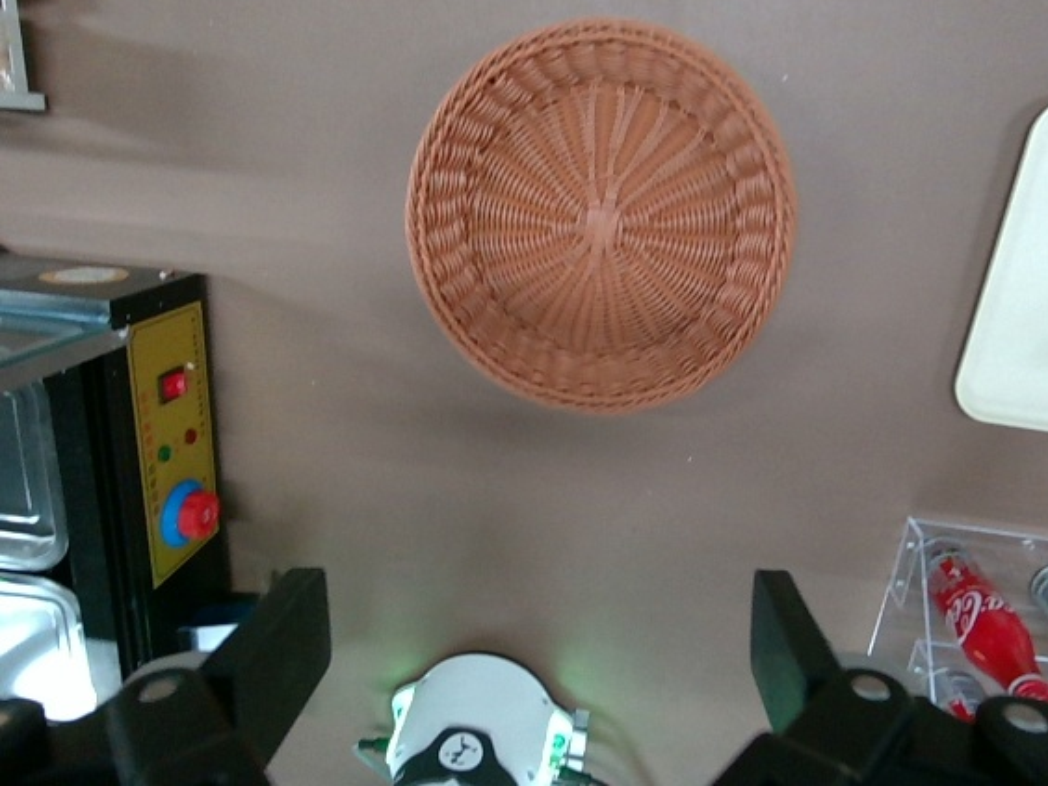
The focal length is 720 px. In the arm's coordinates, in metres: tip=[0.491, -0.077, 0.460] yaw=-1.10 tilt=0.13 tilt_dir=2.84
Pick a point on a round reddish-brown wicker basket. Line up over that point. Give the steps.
Round reddish-brown wicker basket: pixel (601, 220)
Spot straight below the gripper: (630, 274)
Offset right in the image ≈ -0.024 m
Offset up in the image ≈ 0.044 m
Image right, in the arm's axes = (cos(yaw), sin(yaw)) = (cos(-1.10), sin(-1.10)) = (0.454, -0.891)
Image up, in the arm's axes = (-sin(yaw), cos(yaw)) = (0.891, 0.454)
Move = offset right · image right + offset up · image up = -0.024 · (0.454, -0.891) + 0.044 · (0.891, 0.454) = (0.028, 0.041) m
Goal = tip + move = (0.491, -0.077) + (0.028, 0.041) = (0.519, -0.036) m
Length of the move = √(0.028² + 0.041²) = 0.050 m
Lined up before the move (within 0.02 m)? 0.050 ≥ 0.02, so no
